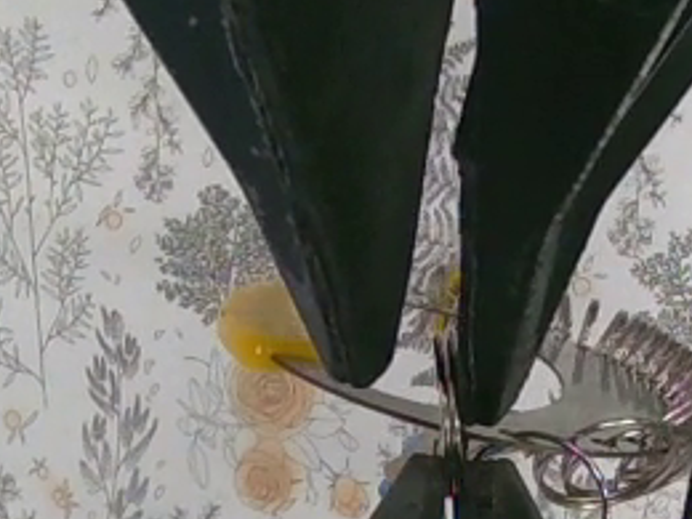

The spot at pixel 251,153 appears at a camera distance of 104 millimetres.
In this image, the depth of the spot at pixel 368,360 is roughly 133 millimetres.
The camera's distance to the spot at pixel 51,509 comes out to 490 millimetres.
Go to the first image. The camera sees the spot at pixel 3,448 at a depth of 494 millimetres.
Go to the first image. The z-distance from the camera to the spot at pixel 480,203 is 97 millimetres.
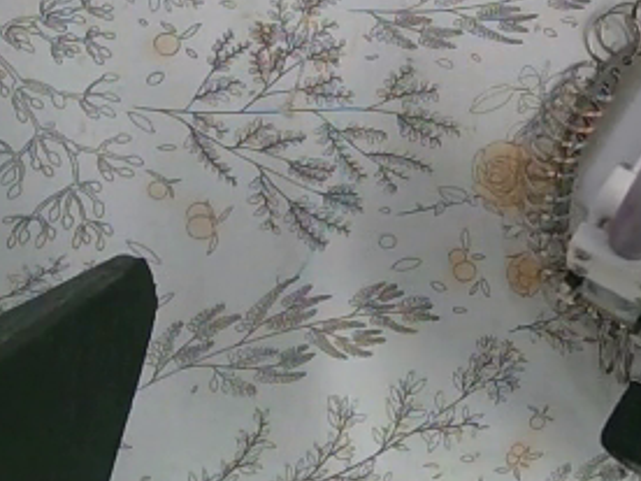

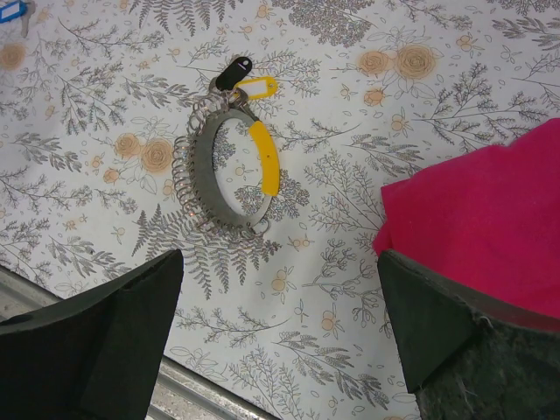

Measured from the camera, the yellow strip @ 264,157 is 349 millimetres away.
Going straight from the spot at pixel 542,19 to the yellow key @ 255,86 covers 291 millimetres.
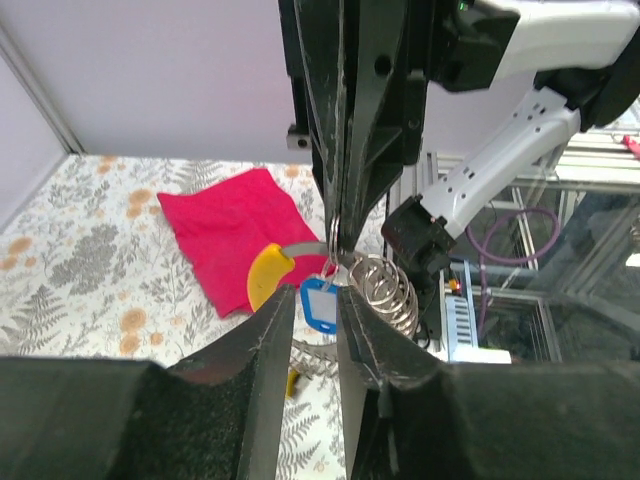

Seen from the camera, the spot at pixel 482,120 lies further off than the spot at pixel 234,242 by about 101 millimetres.
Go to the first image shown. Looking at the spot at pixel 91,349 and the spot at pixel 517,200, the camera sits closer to the spot at pixel 517,200.
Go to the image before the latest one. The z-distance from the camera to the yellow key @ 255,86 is 371 millimetres.
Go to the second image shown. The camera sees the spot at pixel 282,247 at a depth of 340 millimetres.
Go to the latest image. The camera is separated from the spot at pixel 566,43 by 345 millimetres.
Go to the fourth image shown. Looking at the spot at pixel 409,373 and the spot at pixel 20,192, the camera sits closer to the spot at pixel 409,373.
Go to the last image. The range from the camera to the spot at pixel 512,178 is 469 millimetres.
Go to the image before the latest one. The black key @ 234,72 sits 375 millimetres from the camera.
